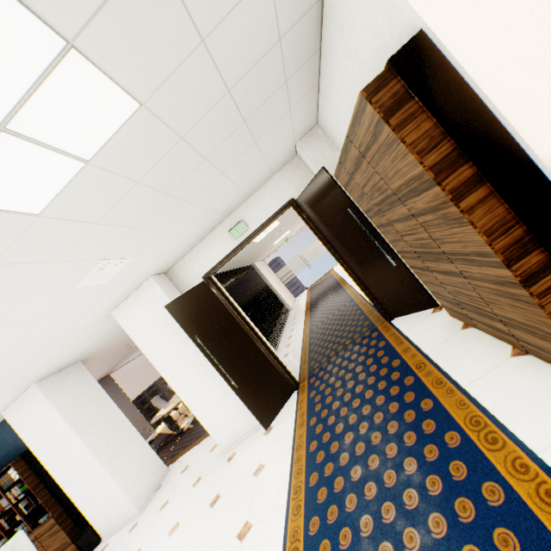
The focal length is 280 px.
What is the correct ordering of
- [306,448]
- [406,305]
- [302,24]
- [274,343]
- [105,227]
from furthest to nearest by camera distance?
[274,343] > [406,305] > [306,448] > [105,227] > [302,24]

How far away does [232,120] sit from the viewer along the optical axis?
2.40 meters

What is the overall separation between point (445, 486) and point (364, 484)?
646mm

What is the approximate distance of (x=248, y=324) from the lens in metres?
4.80

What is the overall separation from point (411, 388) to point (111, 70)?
10.9 feet

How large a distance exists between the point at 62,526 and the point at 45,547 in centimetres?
60

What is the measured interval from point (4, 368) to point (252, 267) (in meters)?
10.7

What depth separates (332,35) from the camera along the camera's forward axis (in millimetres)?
2160

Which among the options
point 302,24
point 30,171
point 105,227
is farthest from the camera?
point 105,227

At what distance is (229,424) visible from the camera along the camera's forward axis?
177 inches

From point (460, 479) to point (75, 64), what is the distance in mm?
3041

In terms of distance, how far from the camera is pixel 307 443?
3146mm

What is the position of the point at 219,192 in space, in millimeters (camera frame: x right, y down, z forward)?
(-712, -1065, 3533)

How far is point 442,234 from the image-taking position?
1.92m

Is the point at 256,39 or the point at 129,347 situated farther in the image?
the point at 129,347

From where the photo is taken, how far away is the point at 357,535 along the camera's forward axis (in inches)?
73.1

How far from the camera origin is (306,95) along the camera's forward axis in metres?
2.95

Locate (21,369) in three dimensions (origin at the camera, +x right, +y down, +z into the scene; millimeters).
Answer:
(-3611, 1338, 3910)

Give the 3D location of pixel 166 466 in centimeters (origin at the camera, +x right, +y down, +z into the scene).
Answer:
(-231, 405, 586)

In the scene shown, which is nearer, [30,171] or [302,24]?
[30,171]

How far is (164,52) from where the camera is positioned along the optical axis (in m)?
1.47

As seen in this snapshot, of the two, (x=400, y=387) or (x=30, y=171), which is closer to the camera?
(x=30, y=171)

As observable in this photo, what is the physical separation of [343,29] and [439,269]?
2030 mm
